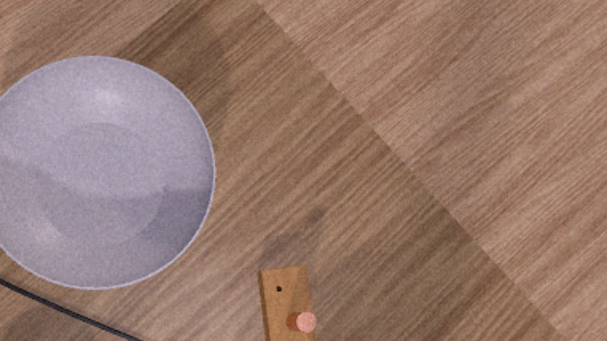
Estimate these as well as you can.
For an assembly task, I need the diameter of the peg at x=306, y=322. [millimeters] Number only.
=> 13
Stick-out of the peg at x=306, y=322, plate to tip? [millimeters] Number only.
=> 35
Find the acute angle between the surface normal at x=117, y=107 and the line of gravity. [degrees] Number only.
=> 33
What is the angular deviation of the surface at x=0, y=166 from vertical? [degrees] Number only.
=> 43
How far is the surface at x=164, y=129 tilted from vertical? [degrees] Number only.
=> 54
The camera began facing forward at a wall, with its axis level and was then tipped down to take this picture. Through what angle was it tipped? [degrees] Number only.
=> 72
